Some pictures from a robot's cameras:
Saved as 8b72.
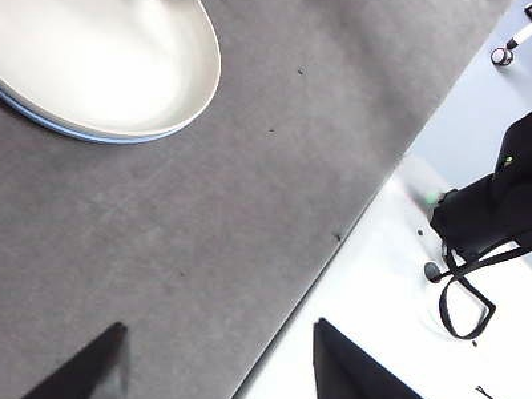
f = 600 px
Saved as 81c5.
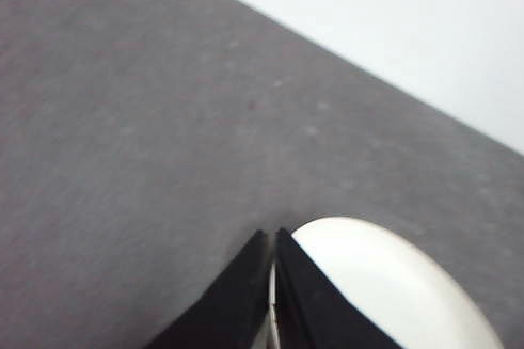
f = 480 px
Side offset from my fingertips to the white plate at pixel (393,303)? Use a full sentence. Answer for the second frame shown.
The off-center distance of the white plate at pixel (393,303) from the gripper centerline is 3.7 in to the right.
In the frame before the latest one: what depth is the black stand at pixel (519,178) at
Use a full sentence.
The black stand at pixel (519,178) is at a depth of 18.2 in.
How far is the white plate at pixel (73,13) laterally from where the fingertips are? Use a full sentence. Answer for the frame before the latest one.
The off-center distance of the white plate at pixel (73,13) from the gripper centerline is 4.5 in to the left.
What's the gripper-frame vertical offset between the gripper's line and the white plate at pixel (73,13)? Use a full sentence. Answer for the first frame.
In the gripper frame, the vertical correction needed to align with the white plate at pixel (73,13) is 1.5 in up.
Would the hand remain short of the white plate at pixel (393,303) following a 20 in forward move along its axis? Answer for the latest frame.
nope
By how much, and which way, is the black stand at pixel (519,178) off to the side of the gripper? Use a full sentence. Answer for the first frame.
To line the gripper up with the black stand at pixel (519,178), it needs to move 8.8 in to the right.
